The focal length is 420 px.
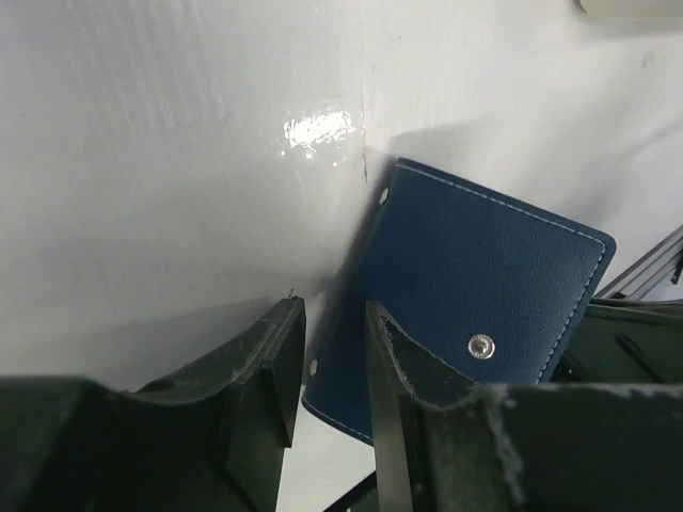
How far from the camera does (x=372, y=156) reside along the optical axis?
151mm

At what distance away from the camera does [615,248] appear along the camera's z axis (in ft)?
0.449

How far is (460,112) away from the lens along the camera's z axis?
171mm

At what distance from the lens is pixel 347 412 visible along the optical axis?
157mm

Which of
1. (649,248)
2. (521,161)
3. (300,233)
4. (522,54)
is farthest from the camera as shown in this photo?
(649,248)

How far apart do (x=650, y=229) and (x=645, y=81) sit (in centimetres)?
21.0

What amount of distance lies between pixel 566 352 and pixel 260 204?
0.477 ft

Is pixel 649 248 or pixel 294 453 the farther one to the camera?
pixel 649 248

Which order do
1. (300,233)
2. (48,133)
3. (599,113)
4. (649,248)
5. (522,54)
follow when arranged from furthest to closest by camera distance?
(649,248)
(599,113)
(522,54)
(300,233)
(48,133)

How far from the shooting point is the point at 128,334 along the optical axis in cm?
12.2

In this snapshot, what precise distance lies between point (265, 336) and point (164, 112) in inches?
2.43

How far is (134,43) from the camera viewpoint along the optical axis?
94 mm

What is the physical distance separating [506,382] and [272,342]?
9.0 cm

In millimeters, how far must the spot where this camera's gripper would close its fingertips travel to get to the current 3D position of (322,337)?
31

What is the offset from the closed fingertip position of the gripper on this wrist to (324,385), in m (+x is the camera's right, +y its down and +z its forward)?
(-0.003, 0.033, 0.009)

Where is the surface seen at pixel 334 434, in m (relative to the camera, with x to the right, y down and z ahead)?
(-0.005, 0.091, 0.210)

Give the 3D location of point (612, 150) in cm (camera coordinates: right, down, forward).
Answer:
(18.5, -7.3, 28.2)

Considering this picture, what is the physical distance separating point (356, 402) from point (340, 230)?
2.58 inches

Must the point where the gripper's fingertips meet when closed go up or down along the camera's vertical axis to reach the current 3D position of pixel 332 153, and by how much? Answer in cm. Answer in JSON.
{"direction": "up", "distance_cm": 5.1}

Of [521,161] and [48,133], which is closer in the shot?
[48,133]

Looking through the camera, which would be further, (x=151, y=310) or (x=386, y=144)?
(x=386, y=144)

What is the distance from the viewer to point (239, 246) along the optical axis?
0.133 meters

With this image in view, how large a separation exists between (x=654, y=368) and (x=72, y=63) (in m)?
0.219

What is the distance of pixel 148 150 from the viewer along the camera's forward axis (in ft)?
0.345

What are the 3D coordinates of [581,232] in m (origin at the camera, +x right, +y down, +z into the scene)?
(0.079, -0.008, 0.137)

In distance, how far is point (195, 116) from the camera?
0.109 m

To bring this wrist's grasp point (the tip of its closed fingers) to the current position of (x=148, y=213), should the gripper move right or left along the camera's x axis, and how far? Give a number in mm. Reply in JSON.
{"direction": "left", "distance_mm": 48}
